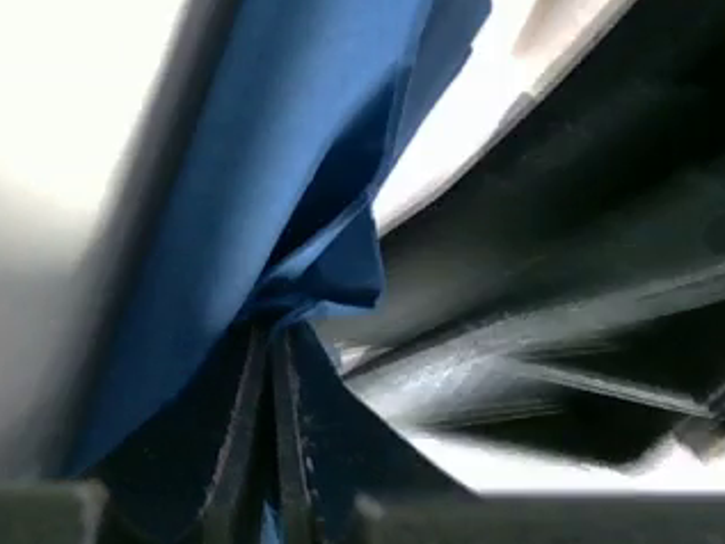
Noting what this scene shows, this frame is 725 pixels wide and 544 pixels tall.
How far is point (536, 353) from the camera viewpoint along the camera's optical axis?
0.165 m

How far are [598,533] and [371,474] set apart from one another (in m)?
0.050

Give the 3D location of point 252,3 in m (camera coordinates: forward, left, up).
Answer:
(0.114, 0.014, 0.035)

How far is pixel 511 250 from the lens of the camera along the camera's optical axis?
0.561 ft

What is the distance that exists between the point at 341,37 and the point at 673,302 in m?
0.080

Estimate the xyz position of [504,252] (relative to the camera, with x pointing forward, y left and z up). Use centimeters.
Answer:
(17.1, -2.6, 0.4)

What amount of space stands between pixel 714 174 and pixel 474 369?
5.5 cm

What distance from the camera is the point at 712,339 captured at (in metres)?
0.166

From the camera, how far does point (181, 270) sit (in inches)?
4.93

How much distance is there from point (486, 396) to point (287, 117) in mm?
77

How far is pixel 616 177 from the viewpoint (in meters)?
0.171

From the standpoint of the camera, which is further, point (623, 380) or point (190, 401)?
point (623, 380)

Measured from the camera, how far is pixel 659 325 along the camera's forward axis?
0.163m

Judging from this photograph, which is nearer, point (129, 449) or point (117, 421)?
point (129, 449)

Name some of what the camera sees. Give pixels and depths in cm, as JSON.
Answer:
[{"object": "napkin", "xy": [316, 5], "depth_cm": 11.2}]

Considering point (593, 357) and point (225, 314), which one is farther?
point (593, 357)

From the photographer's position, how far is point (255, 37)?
0.377 ft

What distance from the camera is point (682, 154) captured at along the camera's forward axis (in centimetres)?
17.1
